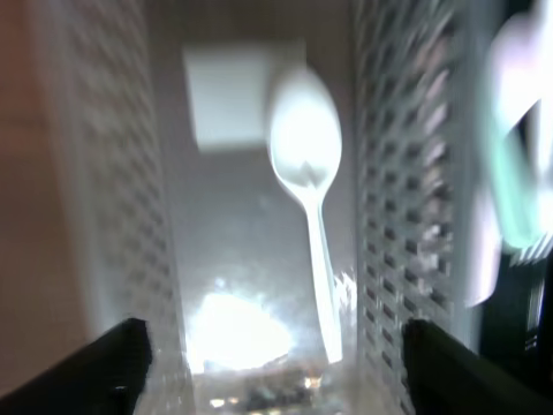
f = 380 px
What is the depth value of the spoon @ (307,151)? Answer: 20.3 cm
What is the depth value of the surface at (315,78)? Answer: 19.5 cm
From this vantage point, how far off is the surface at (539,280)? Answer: 23.1 cm
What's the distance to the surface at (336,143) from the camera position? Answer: 20.4 cm
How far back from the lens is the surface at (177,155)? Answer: 19.4 cm
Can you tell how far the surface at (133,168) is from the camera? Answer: 19.5 cm
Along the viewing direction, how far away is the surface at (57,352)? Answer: 20.9 cm
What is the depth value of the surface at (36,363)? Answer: 20.9 cm
